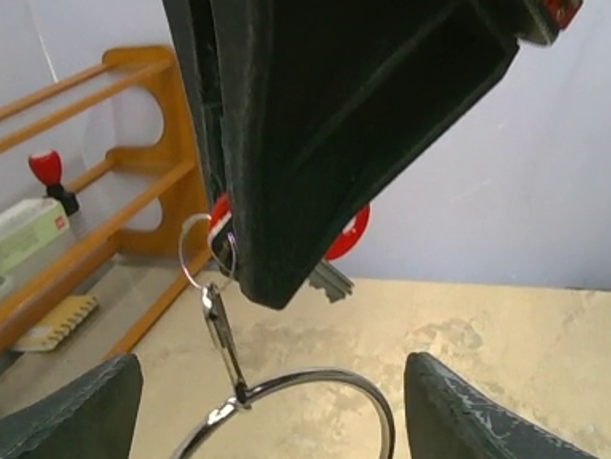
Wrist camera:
<question>Determine the distance from the spot at pixel (211, 61) to the spot at pixel (181, 427). Answer in meters.</question>
<answer>0.54</answer>
<question>The spot at pixel (265, 88) — depth, in meters?</question>
<answer>0.11</answer>
<question>what is distance of the spot at pixel (264, 298) to the camera
Answer in meters.</question>
<answer>0.14</answer>
<question>Depth to the spot at pixel (193, 209), please. Answer in meters.</question>
<answer>0.88</answer>
<question>Give me the range from the camera to the spot at pixel (82, 31). Answer in meters.</question>
<answer>0.82</answer>
<question>Camera-to-spot at pixel (211, 61) range, in meters?</question>
<answer>0.12</answer>
<question>the depth at the spot at pixel (145, 214), in meters?</question>
<answer>0.92</answer>
